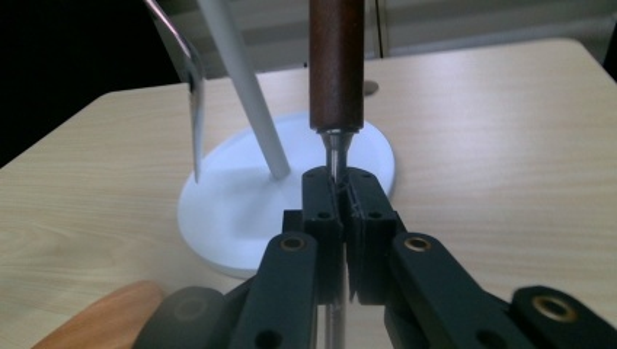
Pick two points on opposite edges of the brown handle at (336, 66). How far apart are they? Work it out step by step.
Actual span: about 1.7 cm
Endpoints: (310, 66), (363, 66)
Span in pixels = 363 - 310 = 53 px
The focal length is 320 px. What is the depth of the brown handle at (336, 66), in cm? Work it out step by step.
Distance from the camera = focal length * actual span / span in pixels = 320 * 1.7 / 53 = 10.3 cm
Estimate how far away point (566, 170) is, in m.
0.24
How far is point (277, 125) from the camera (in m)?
0.37
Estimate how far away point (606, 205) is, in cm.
20.9
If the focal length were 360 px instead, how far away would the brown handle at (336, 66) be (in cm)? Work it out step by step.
Distance from the camera = focal length * actual span / span in pixels = 360 * 1.7 / 53 = 11.5 cm
